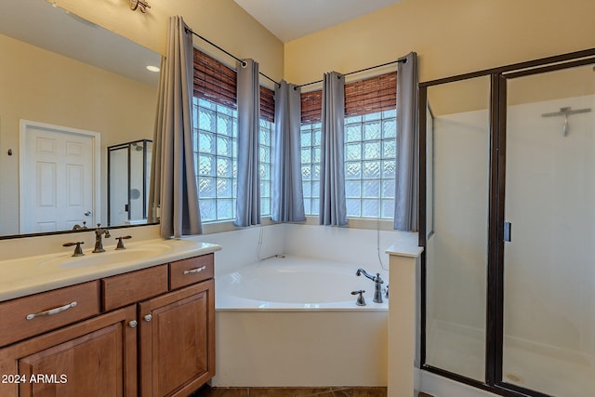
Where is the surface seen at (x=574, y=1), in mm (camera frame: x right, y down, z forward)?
(1770, -1261, 1748)

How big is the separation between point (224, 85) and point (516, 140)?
2187 mm

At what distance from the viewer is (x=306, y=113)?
2.86 m

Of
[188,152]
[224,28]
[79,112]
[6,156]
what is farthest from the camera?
[224,28]

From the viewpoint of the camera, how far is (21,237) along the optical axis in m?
1.29

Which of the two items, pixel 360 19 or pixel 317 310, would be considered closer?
pixel 317 310

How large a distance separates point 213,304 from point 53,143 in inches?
46.9

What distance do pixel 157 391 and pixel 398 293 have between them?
131 cm

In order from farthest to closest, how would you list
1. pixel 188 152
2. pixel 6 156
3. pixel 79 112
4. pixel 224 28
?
pixel 224 28 → pixel 188 152 → pixel 79 112 → pixel 6 156

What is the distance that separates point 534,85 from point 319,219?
1.88 meters

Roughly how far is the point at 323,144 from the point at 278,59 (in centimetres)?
112

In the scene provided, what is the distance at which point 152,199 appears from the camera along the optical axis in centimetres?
179

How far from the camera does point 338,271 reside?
2432 millimetres

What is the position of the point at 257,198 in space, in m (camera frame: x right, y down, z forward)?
(-0.36, 0.00, 2.44)

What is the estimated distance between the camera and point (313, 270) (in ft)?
8.17

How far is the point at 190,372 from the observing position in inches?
57.9

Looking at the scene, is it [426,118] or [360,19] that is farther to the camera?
[360,19]

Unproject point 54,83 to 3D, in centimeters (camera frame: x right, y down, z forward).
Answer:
(-124, -59, 139)

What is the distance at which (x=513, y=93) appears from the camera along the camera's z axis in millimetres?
1635

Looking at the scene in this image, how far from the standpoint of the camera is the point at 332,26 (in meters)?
2.67

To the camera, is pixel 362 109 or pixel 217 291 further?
pixel 362 109

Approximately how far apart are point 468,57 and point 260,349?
2.54 m

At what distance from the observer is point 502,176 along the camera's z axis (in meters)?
1.58
